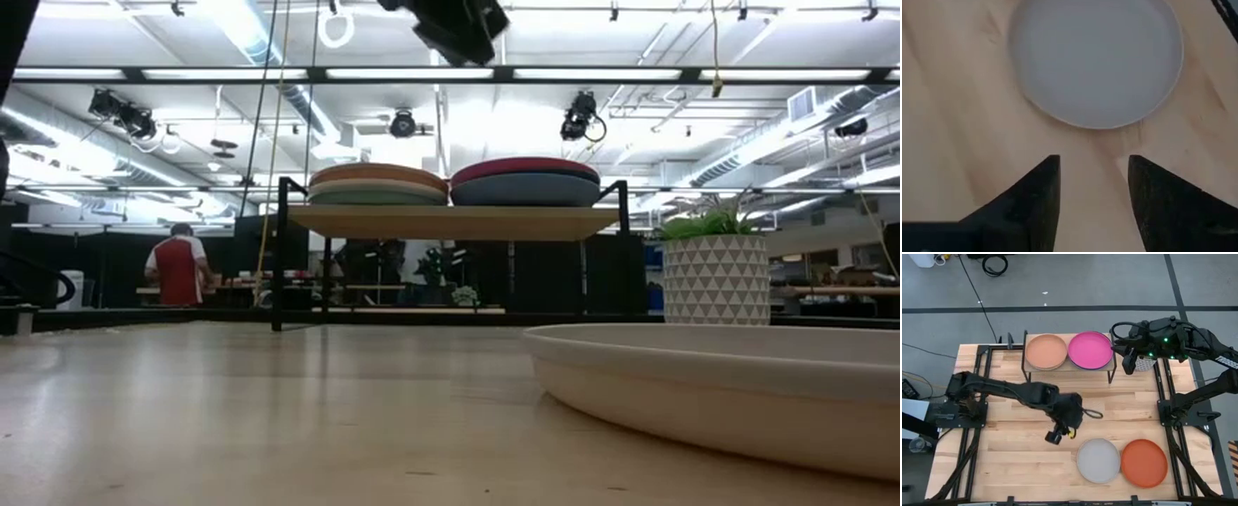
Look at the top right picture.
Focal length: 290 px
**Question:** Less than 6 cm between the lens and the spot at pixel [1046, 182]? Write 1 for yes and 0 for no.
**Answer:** 0

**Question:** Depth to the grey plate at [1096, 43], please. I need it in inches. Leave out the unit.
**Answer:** 12.7

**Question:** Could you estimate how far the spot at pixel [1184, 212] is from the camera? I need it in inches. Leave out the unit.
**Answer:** 2.5

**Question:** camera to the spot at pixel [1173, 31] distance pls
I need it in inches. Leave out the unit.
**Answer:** 13.1

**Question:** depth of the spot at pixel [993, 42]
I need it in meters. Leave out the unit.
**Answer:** 0.316

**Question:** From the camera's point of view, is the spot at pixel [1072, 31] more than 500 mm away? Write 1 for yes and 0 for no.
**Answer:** 0

